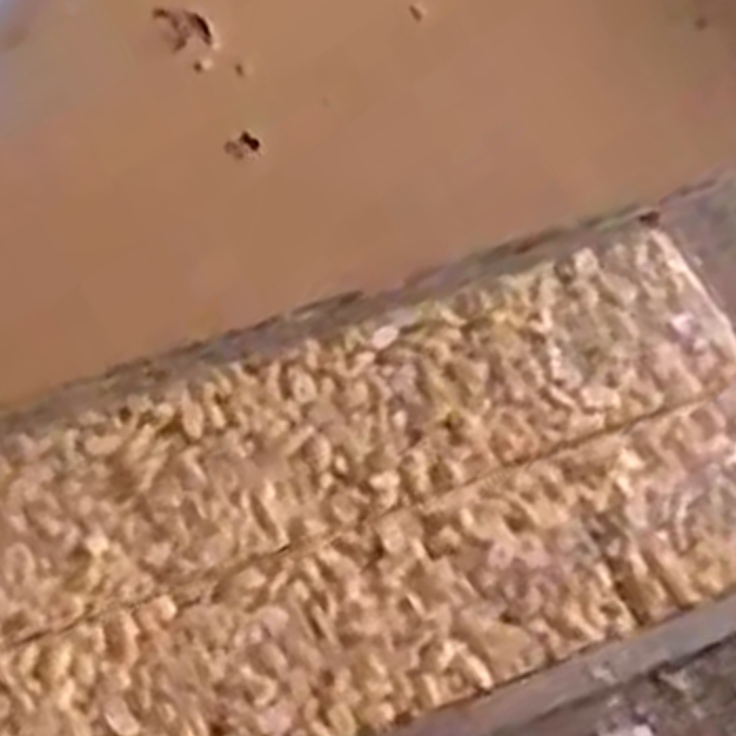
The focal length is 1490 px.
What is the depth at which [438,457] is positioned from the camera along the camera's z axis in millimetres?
502

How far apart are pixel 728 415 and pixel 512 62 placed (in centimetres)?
23.8

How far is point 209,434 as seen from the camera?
0.49 m

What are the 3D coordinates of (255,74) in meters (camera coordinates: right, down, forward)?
(-0.051, -0.133, 0.670)

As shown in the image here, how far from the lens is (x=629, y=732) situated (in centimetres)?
51.9

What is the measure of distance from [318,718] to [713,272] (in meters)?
0.25

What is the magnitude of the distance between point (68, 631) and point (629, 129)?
14.97 inches

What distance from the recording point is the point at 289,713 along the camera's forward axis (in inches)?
18.18

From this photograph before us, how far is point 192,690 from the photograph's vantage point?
459 millimetres

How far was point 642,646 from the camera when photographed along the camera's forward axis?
1.615 feet

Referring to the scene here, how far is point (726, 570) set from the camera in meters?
0.50

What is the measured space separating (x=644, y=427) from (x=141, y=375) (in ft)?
0.58

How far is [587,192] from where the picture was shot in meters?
0.70

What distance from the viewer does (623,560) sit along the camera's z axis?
0.50 m

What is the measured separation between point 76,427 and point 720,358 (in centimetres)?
22.5

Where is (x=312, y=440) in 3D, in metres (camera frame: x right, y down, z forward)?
(-0.019, 0.024, 0.500)

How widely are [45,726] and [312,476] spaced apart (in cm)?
11.7

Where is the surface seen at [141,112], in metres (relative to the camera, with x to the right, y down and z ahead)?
(-0.102, -0.115, 0.661)
